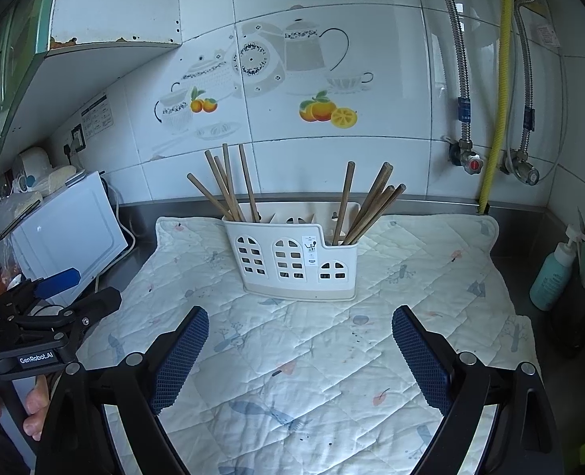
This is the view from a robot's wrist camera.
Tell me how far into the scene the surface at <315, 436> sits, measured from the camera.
0.204 m
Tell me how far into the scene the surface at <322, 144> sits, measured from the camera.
0.417 m
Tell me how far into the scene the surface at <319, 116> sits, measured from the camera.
0.391 m
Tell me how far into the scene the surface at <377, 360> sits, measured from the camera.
0.276 m
